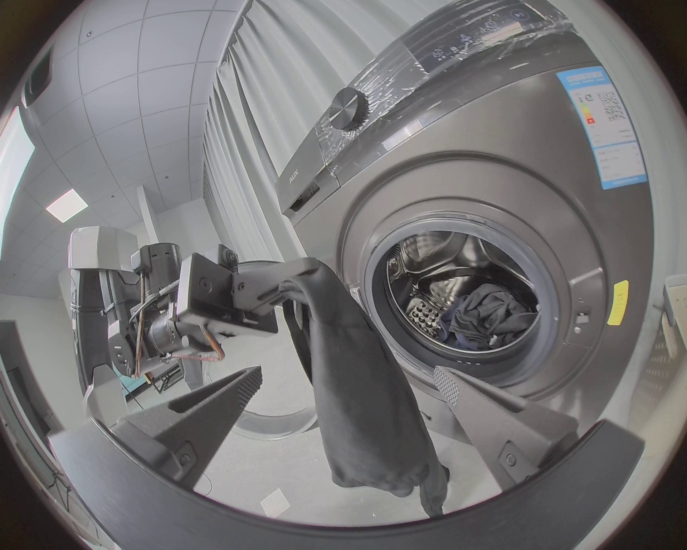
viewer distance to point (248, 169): 1.183 meters
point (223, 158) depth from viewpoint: 1.387 meters
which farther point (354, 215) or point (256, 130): point (256, 130)
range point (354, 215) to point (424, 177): 0.137 meters
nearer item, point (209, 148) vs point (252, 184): point (252, 184)
